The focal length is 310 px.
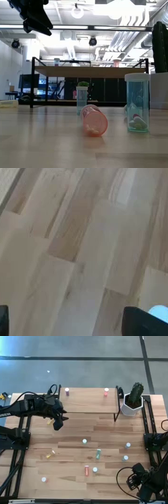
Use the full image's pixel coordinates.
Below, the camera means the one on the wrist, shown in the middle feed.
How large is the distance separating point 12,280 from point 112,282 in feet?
0.407

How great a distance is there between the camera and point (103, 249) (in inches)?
16.32

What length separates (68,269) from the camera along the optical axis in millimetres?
389

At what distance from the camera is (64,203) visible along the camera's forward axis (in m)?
0.441

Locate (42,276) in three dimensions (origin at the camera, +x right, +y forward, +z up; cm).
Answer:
(-5.1, 37.7, -3.0)

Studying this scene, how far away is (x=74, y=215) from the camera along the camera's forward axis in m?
0.433

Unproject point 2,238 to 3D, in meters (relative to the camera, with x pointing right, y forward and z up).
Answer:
(-0.105, 0.392, 0.017)

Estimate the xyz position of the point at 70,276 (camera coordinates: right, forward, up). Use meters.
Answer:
(-0.018, 0.385, -0.030)

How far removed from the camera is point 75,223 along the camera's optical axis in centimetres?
42.7

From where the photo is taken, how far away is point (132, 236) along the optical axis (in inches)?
17.08

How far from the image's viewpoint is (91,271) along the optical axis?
394 millimetres

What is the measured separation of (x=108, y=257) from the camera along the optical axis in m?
0.409

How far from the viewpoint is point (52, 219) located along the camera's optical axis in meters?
0.423
